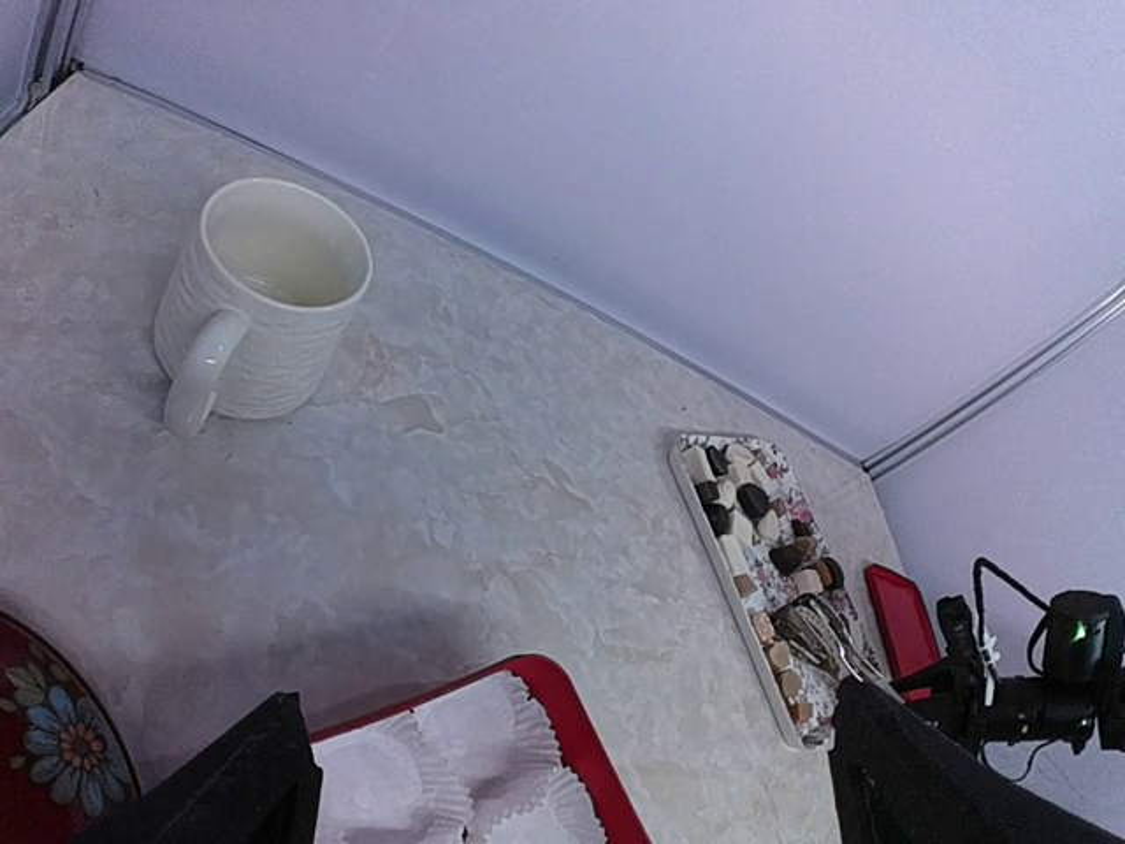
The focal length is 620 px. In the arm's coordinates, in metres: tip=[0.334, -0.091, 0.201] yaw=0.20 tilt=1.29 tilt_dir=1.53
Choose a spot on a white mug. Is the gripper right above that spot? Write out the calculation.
White mug: pixel (271, 276)
Going straight down, the gripper lands at: (275, 800)
Offset right in the picture ≈ -0.082 m
Offset up in the picture ≈ 0.249 m
Picture right, in the arm's axes = (cos(yaw), sin(yaw)) = (cos(0.20), sin(0.20)) = (0.980, 0.199)
Picture up, in the arm's axes = (-sin(yaw), cos(yaw)) = (-0.199, 0.980)
Move = offset right × picture right + offset up × picture up = -0.082 × (0.980, 0.199) + 0.249 × (-0.199, 0.980) = (-0.130, 0.228) m
New position = tip + move = (0.334, -0.091) + (-0.130, 0.228) = (0.204, 0.137) m
Length of the move = √((-0.130)² + 0.228²) = 0.262 m
Lined up (within 0.02 m)? 0.262 ≥ 0.02, so no
